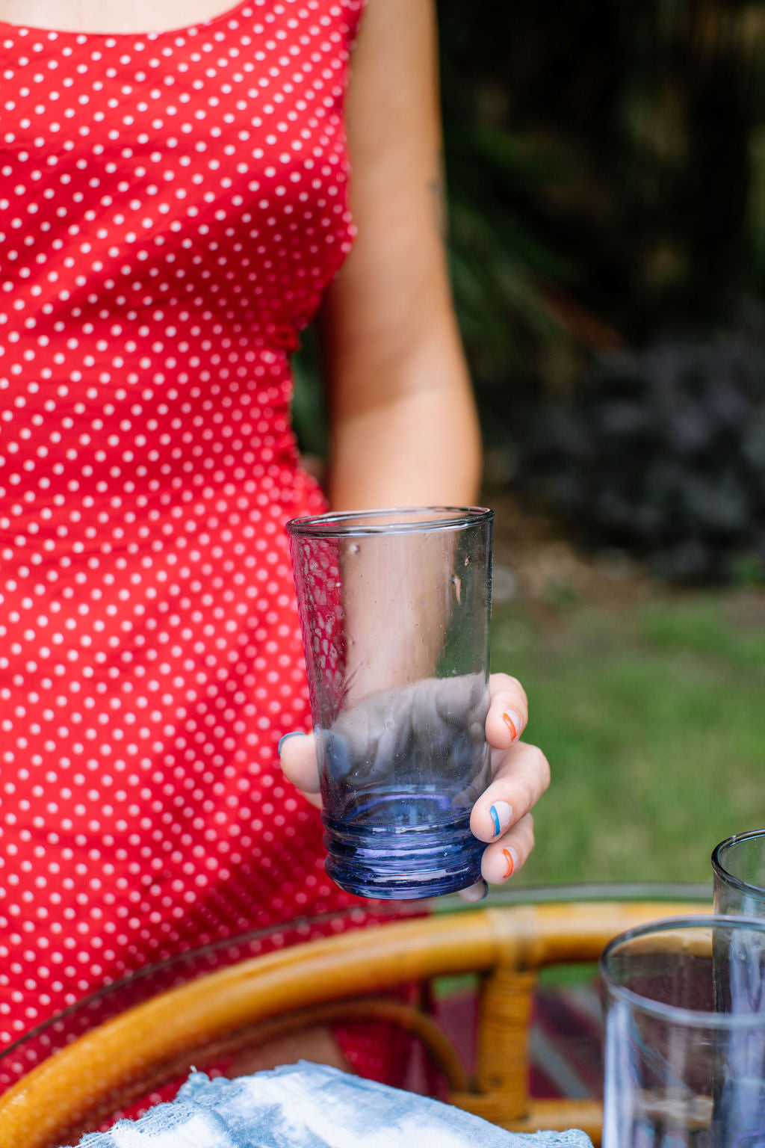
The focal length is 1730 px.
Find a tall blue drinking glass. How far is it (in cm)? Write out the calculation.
Location: (397, 692)
Edge pixels: (390, 510), (404, 899)
Span in pixels = √((404 − 390)² + (899 − 510)²) = 389 px
Actual span ≈ 14.3 cm
Depth = focal length × actual span / span in pixels = 1730 × 14.3 / 389 = 63.6 cm
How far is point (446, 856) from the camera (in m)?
0.638
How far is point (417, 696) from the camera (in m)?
0.630
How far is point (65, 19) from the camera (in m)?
0.780
